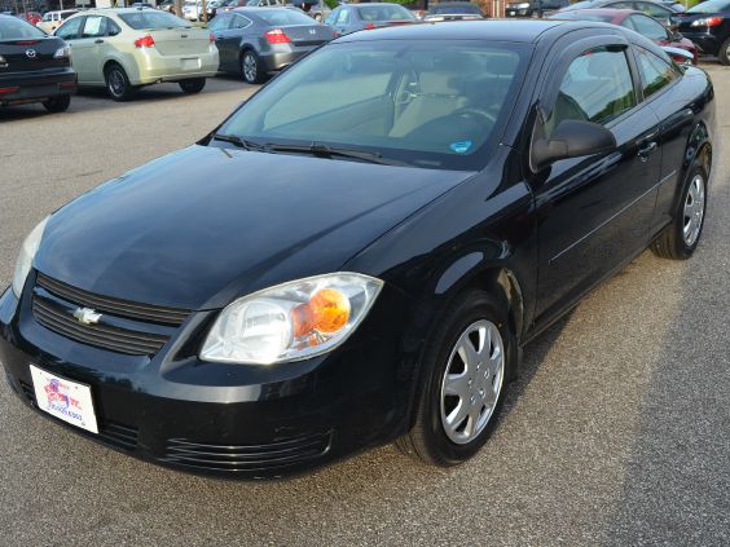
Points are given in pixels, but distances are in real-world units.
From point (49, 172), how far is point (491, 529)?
281 inches

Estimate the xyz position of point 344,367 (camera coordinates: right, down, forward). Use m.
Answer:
(-0.06, 0.29, 2.46)

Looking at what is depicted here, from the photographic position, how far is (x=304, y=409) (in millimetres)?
2427

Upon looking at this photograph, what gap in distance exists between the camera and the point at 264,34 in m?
16.0

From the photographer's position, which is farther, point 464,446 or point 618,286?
point 618,286

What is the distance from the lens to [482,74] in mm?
3645

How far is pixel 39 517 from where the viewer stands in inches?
108

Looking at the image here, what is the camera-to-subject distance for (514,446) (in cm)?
313

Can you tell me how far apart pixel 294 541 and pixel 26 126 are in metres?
10.7

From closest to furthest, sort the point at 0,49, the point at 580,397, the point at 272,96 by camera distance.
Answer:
the point at 580,397 → the point at 272,96 → the point at 0,49

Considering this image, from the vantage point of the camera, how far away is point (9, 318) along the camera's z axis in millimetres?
2929

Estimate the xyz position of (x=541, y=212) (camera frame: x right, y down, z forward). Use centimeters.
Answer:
(71, -24, 329)

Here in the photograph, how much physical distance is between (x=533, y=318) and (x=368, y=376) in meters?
1.13

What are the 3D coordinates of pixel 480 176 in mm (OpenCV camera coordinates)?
(442, -370, 3109)

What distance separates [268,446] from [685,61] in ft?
18.9

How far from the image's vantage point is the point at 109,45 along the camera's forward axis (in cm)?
1420

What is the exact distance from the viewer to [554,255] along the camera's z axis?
11.2 feet

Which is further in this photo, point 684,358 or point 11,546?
point 684,358

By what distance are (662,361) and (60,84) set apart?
10.7m

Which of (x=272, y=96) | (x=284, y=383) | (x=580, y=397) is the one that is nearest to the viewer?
(x=284, y=383)

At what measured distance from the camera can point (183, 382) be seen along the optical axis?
7.91 feet

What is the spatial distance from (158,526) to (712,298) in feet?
11.0

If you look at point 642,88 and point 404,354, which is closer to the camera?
point 404,354
